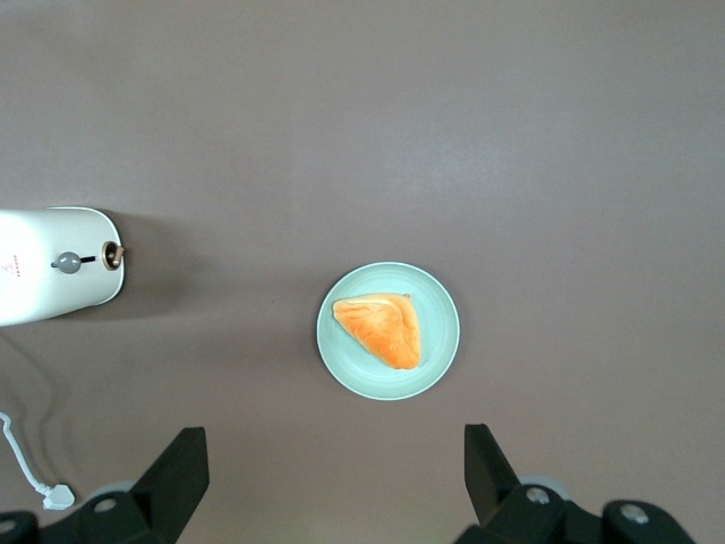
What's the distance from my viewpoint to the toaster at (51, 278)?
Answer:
Maybe 0.48 m.
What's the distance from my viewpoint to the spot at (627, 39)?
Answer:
Maybe 0.58 m.
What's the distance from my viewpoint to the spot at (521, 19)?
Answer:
Maybe 0.58 m.
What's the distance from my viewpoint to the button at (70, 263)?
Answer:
Maybe 0.48 m.
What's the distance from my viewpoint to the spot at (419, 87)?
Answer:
Maybe 0.59 m.
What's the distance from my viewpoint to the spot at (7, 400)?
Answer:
Maybe 0.65 m.
